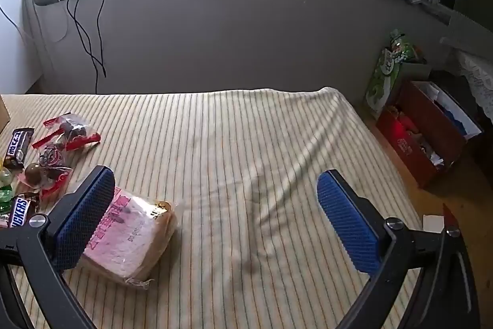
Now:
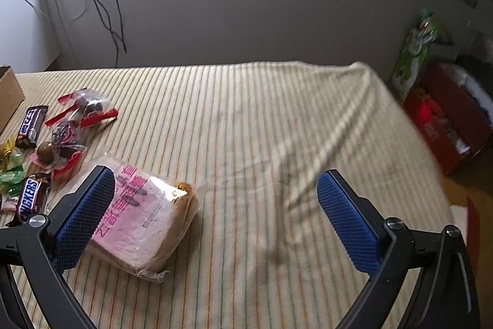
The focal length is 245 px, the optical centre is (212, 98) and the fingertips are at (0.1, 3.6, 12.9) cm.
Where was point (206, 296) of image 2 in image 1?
[188, 303]
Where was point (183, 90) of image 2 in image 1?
[161, 116]
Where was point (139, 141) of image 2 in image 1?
[121, 164]
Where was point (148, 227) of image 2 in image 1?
[133, 240]
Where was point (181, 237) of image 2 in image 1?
[162, 250]
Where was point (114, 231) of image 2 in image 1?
[102, 245]
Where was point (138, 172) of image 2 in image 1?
[122, 192]
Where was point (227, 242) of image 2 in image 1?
[205, 255]
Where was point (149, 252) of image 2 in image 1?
[135, 263]
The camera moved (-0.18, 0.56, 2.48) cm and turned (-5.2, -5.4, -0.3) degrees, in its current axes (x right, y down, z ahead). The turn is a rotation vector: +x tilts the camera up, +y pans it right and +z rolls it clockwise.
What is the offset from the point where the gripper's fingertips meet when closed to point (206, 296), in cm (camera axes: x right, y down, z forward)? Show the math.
In image 1: (188, 303)
Lens distortion: too large to triangulate
Estimated depth ≈ 13.9 cm
Right of the camera ≈ -0.5 cm
Down from the camera ≈ 14.8 cm
From the fingertips = (right, down, depth) − fingertips = (-0.5, 14.8, 13.9) − (0.1, 3.6, 12.9) = (-0.6, 11.2, 1.0) cm
If I closed now, would that point be between the fingertips? no
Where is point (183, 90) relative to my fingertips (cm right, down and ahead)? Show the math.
In image 1: (161, 116)
Lens distortion: small
Without the rotation = (161, 116) rotated by (5.2, 5.4, 0.3) degrees = (185, 93)
Disparity in y = 93 − 90 = 3 px, too small to triangulate
Estimated depth ≈ 33.6 cm
Right of the camera = (x − centre x) × depth ÷ focal length = (183 − 212) × 33.6 ÷ 245 = -4.0 cm
Down from the camera = (y − centre y) × depth ÷ focal length = (90 − 98) × 33.6 ÷ 245 = -1.1 cm
From the fingertips = (right, down, depth) − fingertips = (-4.0, -1.1, 33.6) − (0.1, 3.6, 12.9) = (-4.1, -4.7, 20.7) cm
If I closed now, would that point be between the fingertips? no
